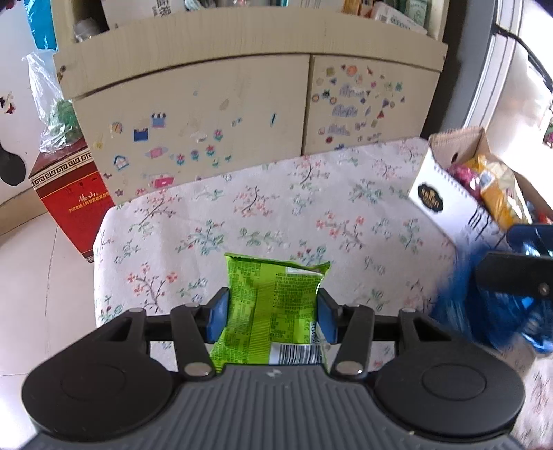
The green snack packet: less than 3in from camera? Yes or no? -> no
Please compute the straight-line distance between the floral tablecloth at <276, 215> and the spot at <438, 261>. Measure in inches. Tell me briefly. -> Roughly 7.2in.
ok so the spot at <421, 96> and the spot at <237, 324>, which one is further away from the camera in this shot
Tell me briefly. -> the spot at <421, 96>
